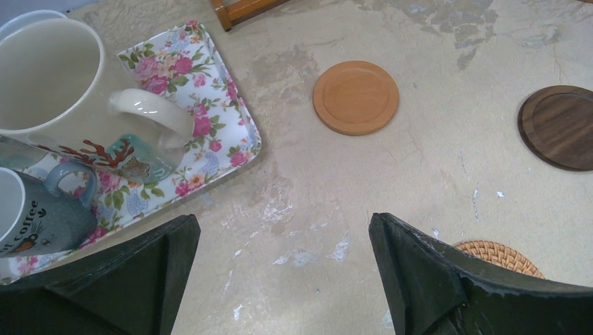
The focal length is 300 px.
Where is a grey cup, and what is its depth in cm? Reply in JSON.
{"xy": [48, 220], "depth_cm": 24.3}
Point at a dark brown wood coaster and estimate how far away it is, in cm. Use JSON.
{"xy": [556, 109], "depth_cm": 29.0}
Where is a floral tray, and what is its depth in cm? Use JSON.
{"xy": [175, 64], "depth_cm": 36.5}
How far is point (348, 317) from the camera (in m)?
0.26
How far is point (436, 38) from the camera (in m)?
0.34
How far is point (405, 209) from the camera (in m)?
0.28
